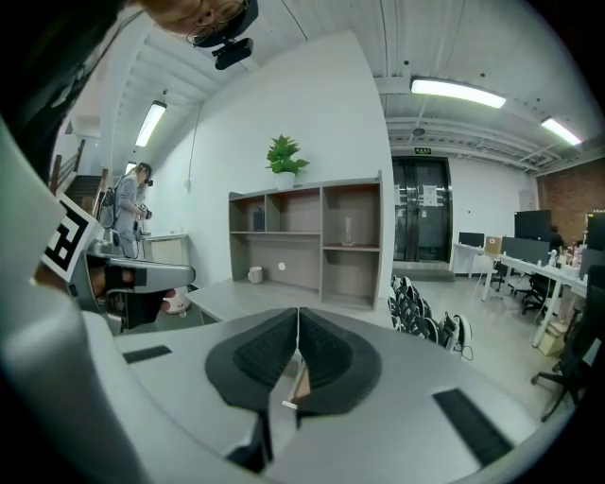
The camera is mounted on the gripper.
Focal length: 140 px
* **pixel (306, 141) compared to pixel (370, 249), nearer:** pixel (370, 249)
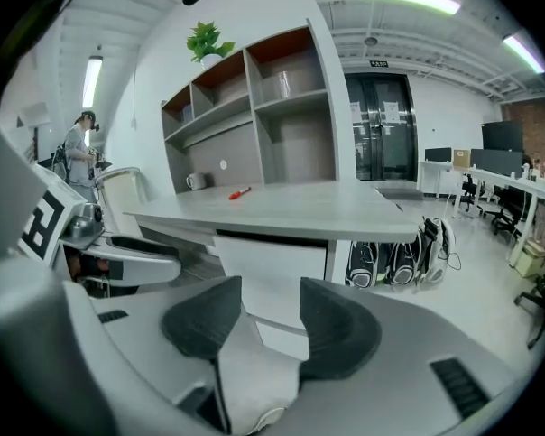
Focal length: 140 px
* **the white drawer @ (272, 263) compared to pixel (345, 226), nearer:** pixel (345, 226)
